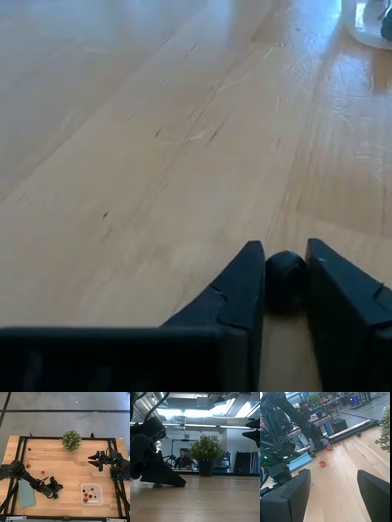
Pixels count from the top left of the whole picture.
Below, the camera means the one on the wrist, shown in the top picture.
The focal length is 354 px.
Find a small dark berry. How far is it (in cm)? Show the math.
Location: (284, 285)
Edges: (286, 251), (286, 314)
Apparent span = 314 − 251 = 63 px
Real span ≈ 1.8 cm
Depth = focal length × real span / apparent span = 354 × 1.8 / 63 = 10.1 cm
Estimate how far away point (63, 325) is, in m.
0.098
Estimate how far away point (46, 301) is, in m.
0.102
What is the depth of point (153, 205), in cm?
13.0
